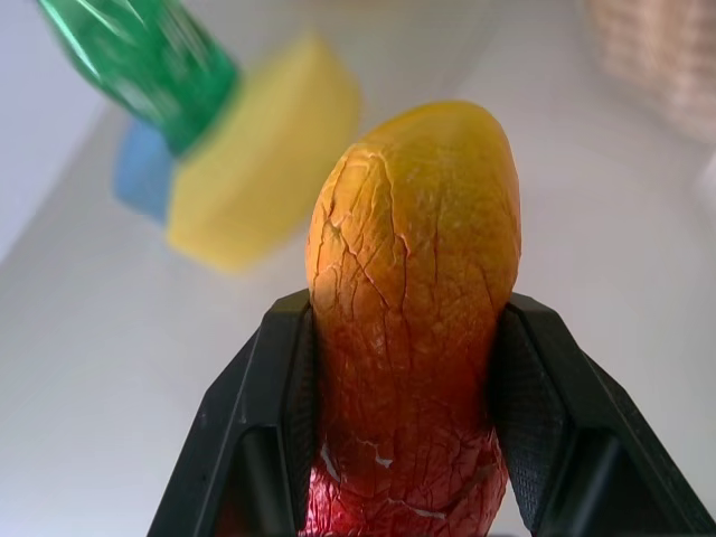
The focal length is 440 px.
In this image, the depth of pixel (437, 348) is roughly 0.07 meters.
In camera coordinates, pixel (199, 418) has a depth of 0.06 meters.
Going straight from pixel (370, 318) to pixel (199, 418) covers 0.03 meters.
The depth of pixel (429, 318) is 0.07 meters.
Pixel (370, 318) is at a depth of 0.07 meters.
